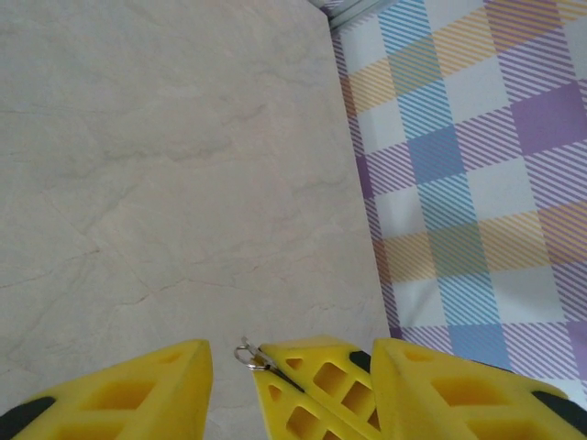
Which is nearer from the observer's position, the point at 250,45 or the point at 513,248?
the point at 250,45

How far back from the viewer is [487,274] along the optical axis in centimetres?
61.0

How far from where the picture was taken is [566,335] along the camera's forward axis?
54.6cm

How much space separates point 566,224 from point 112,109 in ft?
2.064

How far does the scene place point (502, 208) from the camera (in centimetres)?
59.4

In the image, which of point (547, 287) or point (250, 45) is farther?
point (547, 287)

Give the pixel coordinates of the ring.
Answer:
[246,356]

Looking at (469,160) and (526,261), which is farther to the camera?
(469,160)

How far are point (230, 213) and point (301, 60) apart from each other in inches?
13.13

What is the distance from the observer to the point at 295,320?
1.467 feet

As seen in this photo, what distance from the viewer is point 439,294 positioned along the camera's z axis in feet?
2.161

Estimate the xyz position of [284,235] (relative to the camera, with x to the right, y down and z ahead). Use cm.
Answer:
(-0.5, 1.8, 46.6)

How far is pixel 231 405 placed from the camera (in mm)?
348

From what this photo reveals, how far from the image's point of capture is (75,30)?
304 millimetres

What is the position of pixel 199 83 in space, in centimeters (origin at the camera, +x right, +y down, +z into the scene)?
(-10.0, -15.5, 40.4)

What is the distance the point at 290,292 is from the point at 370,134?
0.426 meters

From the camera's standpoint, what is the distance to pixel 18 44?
0.881ft

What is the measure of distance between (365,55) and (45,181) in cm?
66.0
